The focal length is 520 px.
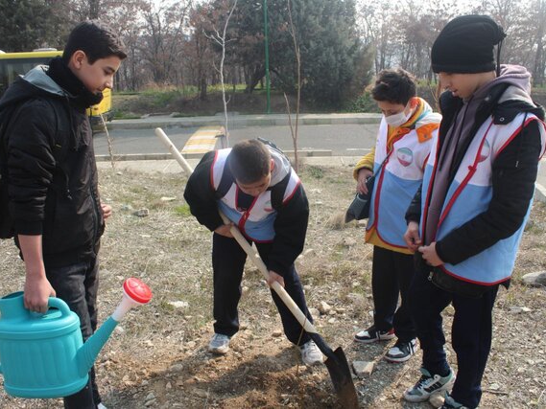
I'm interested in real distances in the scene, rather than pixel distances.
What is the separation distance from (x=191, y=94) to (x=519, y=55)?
11327mm

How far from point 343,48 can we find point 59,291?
15.7 m

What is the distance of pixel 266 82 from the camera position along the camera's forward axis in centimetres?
1717

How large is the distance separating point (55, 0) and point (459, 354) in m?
20.7

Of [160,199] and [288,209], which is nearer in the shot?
[288,209]

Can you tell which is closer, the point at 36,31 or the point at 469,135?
the point at 469,135

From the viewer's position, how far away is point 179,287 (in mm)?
3633

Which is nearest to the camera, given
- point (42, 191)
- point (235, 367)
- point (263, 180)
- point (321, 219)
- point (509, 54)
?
point (42, 191)

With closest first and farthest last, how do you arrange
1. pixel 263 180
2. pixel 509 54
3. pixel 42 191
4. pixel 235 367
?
pixel 42 191
pixel 263 180
pixel 235 367
pixel 509 54

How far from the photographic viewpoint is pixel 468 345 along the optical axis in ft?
6.82

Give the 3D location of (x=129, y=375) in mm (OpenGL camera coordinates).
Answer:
(-732, -874, -2643)

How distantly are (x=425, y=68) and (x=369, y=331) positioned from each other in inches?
745

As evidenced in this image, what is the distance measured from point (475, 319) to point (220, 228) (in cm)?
119

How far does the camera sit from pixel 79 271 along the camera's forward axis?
194 cm

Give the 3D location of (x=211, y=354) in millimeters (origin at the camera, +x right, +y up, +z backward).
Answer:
(-332, -814, -2805)

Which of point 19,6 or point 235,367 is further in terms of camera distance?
point 19,6

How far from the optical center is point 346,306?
3.33 m

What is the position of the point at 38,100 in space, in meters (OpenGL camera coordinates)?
(-0.77, 0.34, -1.70)

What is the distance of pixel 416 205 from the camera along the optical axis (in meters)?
2.27

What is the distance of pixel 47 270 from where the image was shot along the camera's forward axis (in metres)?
1.86

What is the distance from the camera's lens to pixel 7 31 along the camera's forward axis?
17.9 meters

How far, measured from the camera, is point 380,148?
2.61 meters

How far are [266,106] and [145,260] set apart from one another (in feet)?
43.8
